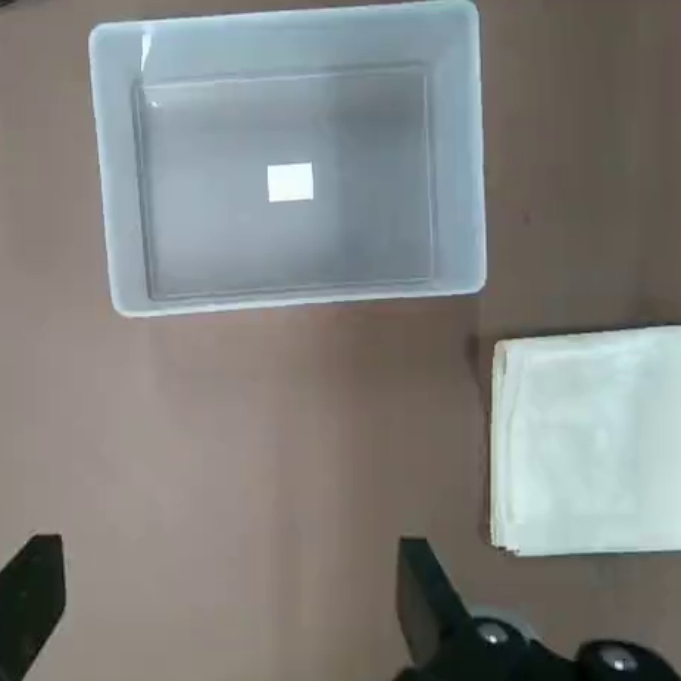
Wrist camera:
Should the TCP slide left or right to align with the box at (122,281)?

left

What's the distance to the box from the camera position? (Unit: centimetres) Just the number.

51.7

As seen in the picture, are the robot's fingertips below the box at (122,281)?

yes

